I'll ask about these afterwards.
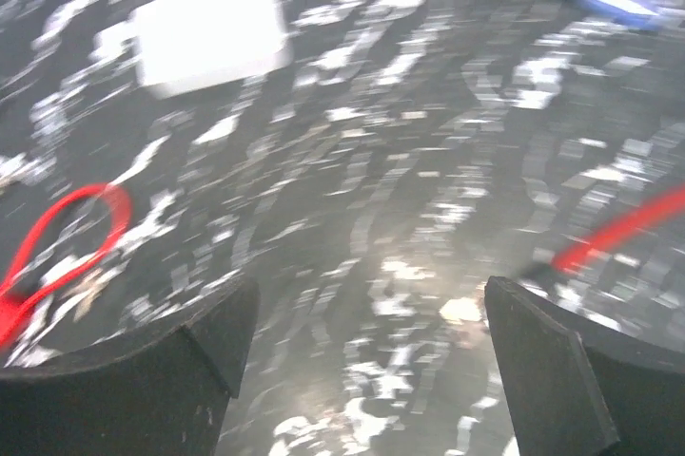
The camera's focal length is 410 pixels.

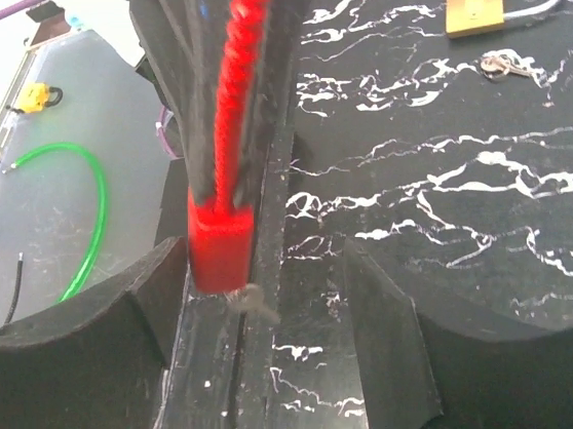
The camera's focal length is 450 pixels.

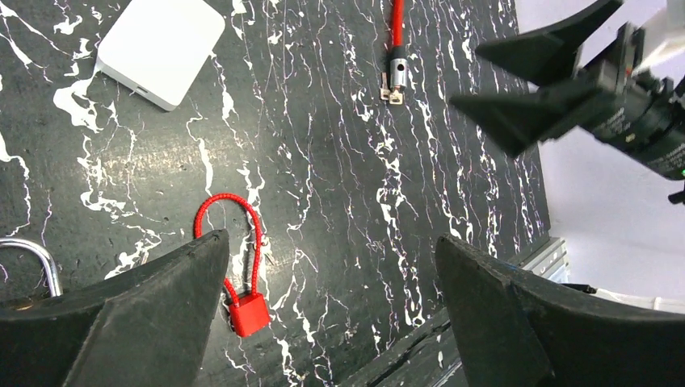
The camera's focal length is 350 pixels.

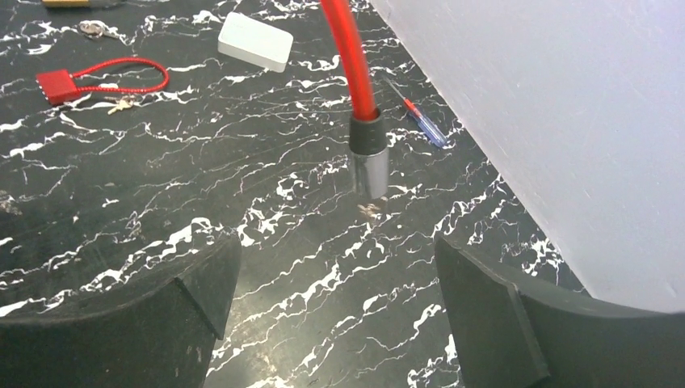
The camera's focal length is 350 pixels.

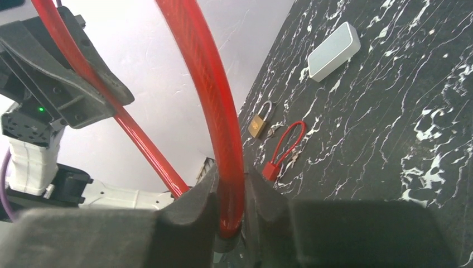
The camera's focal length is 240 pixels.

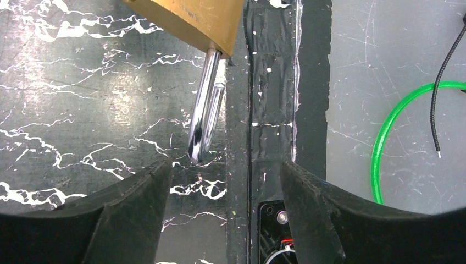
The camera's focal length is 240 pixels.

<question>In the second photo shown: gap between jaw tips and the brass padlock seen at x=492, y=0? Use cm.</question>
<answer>39.0 centimeters.</answer>
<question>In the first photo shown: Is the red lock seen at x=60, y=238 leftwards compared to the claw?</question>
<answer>Yes.</answer>
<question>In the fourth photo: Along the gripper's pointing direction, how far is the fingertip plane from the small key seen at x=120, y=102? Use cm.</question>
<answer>29.2 centimeters.</answer>
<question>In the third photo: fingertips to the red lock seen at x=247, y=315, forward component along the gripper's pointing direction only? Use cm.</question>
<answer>4.4 centimeters.</answer>
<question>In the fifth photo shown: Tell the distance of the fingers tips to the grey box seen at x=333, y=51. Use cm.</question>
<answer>39.5 centimeters.</answer>
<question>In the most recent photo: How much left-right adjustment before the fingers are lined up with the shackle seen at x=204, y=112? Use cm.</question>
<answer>Left by 1.0 centimeters.</answer>
